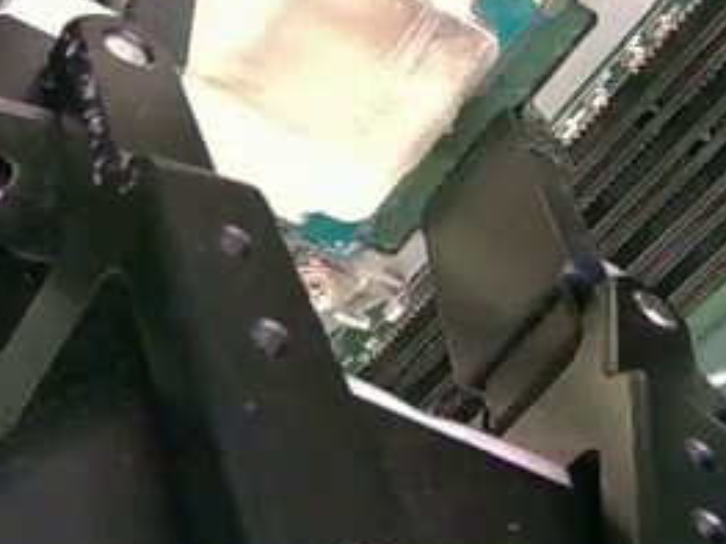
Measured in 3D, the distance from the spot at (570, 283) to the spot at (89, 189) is 0.056 metres.
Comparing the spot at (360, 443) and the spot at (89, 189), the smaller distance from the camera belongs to the spot at (360, 443).
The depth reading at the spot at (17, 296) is 0.105 metres.
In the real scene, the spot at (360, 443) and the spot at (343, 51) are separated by 0.083 metres, point to point.
